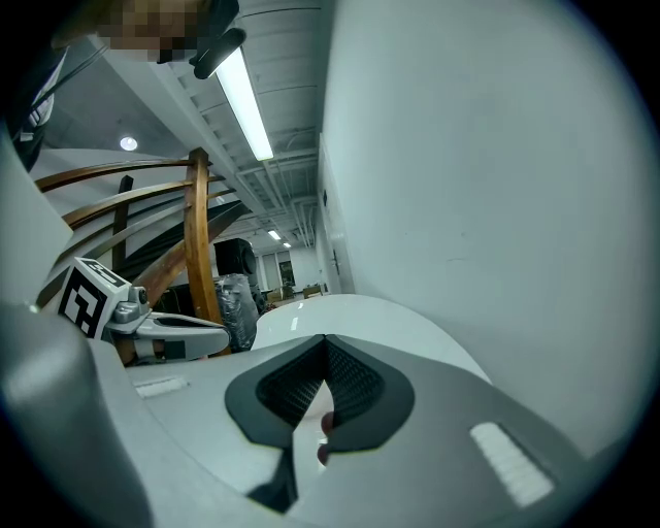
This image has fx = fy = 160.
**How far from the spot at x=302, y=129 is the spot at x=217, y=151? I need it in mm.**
Around 931 mm.

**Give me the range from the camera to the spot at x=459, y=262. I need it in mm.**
Around 267 mm.

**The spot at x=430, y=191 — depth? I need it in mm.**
Around 301 mm.

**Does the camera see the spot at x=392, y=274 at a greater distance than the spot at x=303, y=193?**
No.

